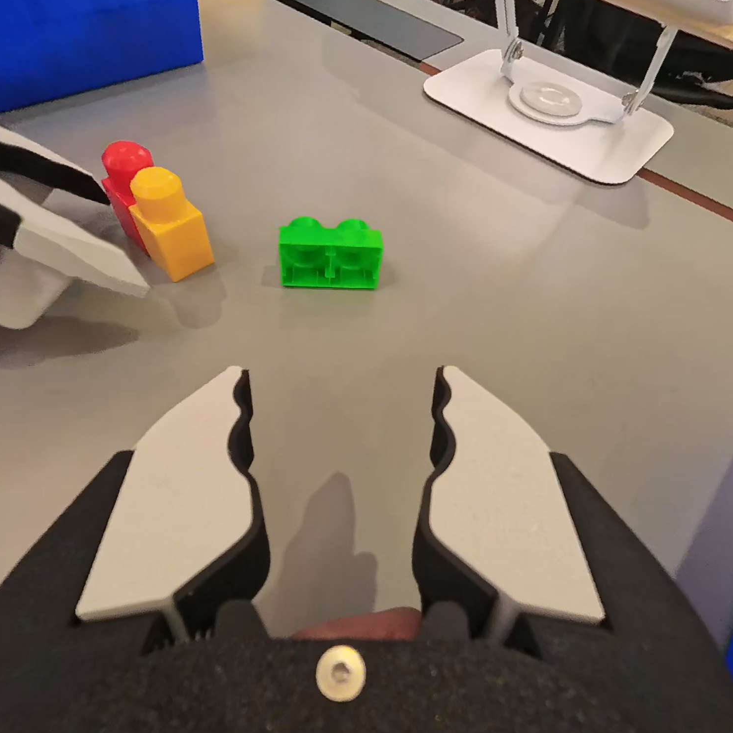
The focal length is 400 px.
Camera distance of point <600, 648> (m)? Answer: 0.054 meters
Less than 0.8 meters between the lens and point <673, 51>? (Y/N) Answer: N
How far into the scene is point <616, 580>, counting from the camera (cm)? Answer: 6.3 centimeters
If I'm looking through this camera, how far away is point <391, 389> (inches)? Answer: 9.1 inches
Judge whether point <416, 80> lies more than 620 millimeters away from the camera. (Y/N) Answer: N
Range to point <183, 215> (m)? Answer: 0.237 meters
